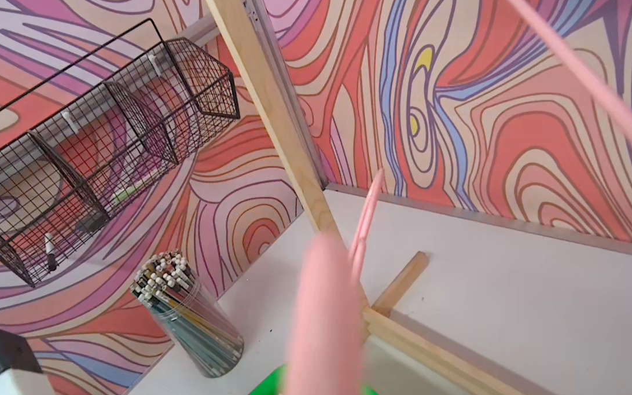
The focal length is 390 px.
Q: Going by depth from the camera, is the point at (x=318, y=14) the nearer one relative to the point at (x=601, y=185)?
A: no
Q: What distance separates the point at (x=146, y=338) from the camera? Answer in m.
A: ~0.689 meters
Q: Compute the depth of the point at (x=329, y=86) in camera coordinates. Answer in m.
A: ~0.751 meters
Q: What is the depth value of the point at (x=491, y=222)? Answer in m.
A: ~0.647 meters
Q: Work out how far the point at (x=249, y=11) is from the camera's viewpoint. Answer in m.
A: ~0.716 meters
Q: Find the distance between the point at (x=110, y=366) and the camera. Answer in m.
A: ~0.649 meters
